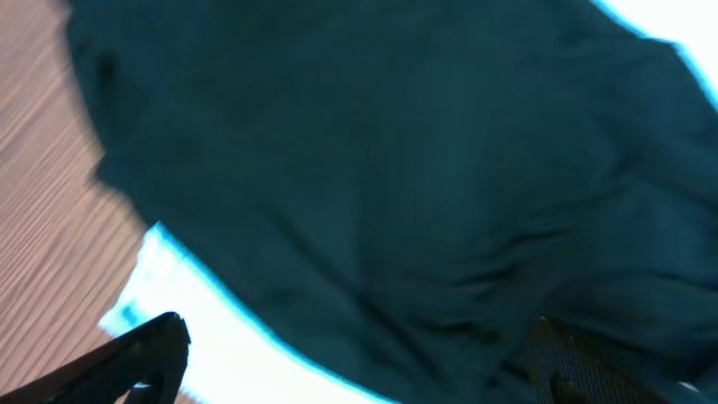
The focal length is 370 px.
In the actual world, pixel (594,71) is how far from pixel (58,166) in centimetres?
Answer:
39.5 cm
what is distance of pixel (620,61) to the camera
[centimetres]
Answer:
21.6 cm
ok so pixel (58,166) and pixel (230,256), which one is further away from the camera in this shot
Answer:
pixel (58,166)
